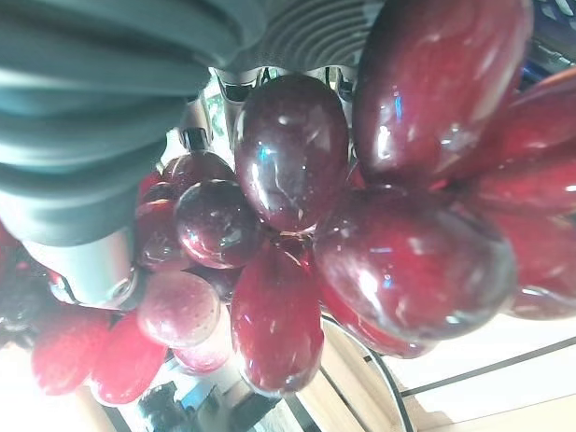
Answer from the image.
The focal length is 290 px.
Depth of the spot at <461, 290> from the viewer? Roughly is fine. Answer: 48 millimetres
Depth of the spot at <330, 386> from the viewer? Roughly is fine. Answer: 487 millimetres
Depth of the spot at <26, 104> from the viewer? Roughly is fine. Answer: 33 millimetres
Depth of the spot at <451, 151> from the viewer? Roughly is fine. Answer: 51 millimetres
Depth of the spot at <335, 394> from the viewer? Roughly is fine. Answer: 484 millimetres
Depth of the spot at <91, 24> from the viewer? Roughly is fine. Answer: 31 millimetres
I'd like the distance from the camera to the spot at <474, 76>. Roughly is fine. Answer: 46 millimetres
